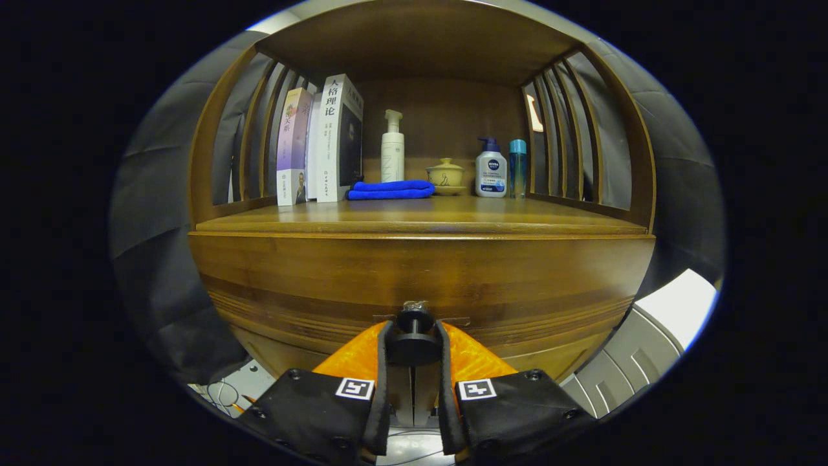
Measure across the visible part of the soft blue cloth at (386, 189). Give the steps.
Physical size ≈ 13.4 cm
Endpoints: (348, 191), (434, 188)
Size in pixels = √((434 − 348)² + (191 − 188)²) = 86 px
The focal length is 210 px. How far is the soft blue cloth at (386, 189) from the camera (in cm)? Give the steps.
Depth = focal length × physical size / size in pixels = 210 × 13.4 / 86 = 32.7 cm
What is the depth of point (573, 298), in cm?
14.6
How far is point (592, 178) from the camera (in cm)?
23.1
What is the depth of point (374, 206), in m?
0.232
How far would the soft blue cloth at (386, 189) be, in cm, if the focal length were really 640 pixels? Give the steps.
Depth = focal length × physical size / size in pixels = 640 × 13.4 / 86 = 99.7 cm
